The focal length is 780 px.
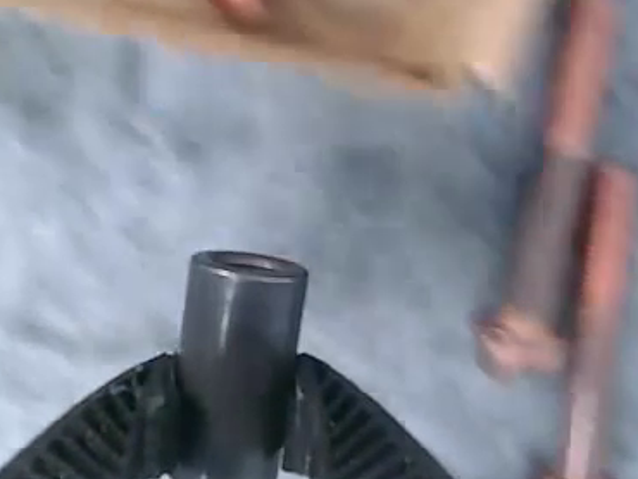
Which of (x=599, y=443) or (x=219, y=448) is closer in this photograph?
(x=219, y=448)

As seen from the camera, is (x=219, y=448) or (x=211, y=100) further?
(x=211, y=100)

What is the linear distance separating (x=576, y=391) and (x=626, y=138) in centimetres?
5.3

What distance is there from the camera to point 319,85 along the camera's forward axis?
0.527ft

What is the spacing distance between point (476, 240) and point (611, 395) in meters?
0.044

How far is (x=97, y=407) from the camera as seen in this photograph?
10.5 centimetres

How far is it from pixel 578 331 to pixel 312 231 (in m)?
0.058

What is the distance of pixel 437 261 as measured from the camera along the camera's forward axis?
0.167 metres

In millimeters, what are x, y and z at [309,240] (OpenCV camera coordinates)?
(-2, 0, 166)

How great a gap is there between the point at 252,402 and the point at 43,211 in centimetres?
7.9

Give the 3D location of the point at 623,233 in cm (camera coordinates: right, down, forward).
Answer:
(6.0, -0.1, 16.1)

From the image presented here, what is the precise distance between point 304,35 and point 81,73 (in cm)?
4.7

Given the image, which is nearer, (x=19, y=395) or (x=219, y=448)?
(x=219, y=448)

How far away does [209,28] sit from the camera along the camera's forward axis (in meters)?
0.157

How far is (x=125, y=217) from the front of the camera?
0.544 ft

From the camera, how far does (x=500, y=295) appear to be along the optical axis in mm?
168

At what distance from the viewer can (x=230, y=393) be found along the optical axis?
0.362 ft

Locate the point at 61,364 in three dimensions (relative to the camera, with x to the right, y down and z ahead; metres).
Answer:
(-0.058, 0.028, 0.171)

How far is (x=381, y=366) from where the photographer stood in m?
0.170

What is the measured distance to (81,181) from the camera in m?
0.164

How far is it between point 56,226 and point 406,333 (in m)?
0.079
